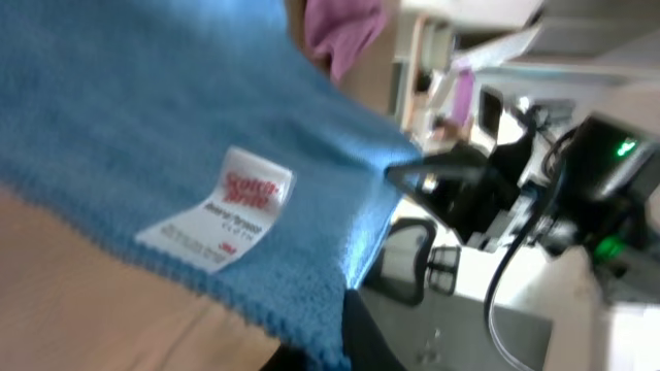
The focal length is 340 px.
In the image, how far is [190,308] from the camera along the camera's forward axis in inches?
12.97

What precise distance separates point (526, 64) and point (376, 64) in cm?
191.9

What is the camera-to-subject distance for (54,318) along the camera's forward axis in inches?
8.18

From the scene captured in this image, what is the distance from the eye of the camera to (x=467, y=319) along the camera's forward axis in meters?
3.352

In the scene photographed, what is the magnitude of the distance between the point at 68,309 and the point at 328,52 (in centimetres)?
42.3

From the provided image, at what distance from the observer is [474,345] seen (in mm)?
3267

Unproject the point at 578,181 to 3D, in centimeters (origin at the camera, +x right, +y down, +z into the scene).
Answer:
(20.6, -0.4, 27.8)

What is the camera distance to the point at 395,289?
2.018 m

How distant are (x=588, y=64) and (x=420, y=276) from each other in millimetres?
1774

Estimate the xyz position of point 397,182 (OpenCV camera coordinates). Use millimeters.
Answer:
(57, -3, 292)

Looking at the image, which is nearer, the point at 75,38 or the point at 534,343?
the point at 75,38

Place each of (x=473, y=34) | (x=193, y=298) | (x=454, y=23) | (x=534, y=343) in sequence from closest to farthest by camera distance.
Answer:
(x=193, y=298) < (x=454, y=23) < (x=473, y=34) < (x=534, y=343)

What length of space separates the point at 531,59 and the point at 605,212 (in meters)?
2.319

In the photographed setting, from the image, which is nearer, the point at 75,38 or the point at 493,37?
the point at 75,38

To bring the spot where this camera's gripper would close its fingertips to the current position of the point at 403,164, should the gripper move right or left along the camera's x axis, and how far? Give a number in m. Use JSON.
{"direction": "right", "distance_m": 0.062}

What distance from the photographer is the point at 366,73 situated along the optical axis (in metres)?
0.731

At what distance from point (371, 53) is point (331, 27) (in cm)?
29.1

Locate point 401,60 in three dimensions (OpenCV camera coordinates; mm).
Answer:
(255, -464, 1230)

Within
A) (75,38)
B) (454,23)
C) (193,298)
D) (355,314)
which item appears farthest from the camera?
(454,23)

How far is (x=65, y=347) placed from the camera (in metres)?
0.218

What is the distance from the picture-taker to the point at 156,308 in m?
0.287

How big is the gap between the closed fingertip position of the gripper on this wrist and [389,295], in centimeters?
202.9

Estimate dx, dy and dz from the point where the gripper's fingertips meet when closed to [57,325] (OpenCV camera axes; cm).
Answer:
(-17.4, 5.5, 11.5)

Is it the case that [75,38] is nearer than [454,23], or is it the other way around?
[75,38]

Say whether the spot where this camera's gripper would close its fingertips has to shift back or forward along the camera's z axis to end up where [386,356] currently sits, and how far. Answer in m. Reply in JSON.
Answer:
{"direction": "back", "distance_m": 0.037}

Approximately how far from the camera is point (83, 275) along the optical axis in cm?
22.0

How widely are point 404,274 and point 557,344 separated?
6.540 feet
